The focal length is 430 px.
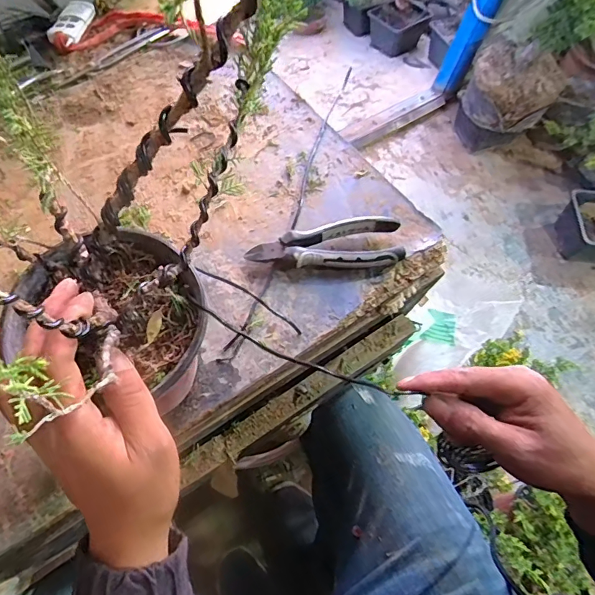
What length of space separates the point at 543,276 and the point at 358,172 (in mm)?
975

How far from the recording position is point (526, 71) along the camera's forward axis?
3.967 feet

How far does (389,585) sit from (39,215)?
55.7 centimetres

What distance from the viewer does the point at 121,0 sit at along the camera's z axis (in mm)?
600

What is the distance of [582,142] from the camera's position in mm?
1290

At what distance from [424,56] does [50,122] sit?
1.522 metres

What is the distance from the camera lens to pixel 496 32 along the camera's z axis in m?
1.400

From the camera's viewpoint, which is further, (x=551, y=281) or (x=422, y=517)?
(x=551, y=281)

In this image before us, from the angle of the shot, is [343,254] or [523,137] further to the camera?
[523,137]

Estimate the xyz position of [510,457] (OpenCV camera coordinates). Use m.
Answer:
(0.139, 0.108, 0.314)

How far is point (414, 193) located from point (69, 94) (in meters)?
1.041

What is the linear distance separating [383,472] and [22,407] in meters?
0.491

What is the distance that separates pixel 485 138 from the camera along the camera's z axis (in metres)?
1.413

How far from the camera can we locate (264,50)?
0.225 meters

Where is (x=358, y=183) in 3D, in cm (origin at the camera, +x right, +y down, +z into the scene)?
(6.3, -12.5, 49.0)

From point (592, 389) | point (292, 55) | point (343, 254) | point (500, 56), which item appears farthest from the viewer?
point (292, 55)

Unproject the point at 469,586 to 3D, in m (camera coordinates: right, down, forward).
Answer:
(0.182, 0.314, 0.502)

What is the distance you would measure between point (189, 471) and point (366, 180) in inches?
14.05

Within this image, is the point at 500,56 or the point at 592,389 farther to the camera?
the point at 500,56

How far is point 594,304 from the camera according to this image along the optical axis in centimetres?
124.0

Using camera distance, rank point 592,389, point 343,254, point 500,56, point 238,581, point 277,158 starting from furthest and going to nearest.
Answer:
point 500,56 > point 592,389 > point 238,581 > point 277,158 > point 343,254

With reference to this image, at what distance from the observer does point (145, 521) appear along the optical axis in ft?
0.747

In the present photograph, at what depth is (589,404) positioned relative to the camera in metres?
1.113
